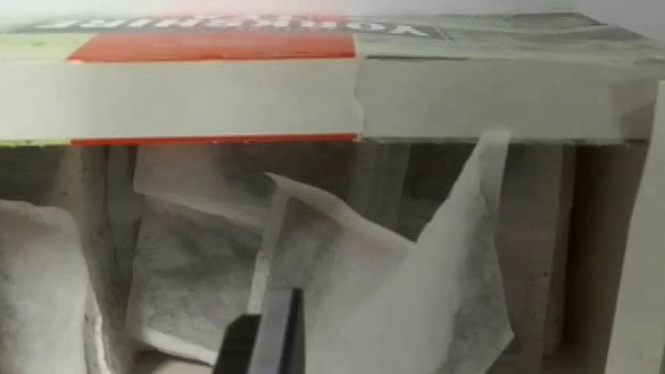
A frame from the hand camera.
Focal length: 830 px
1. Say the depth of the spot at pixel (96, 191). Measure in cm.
26.9 cm
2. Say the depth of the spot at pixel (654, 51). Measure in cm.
20.5 cm
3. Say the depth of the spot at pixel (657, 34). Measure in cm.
30.6 cm
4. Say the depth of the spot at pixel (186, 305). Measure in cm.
28.6 cm
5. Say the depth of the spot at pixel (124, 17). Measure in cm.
30.6 cm
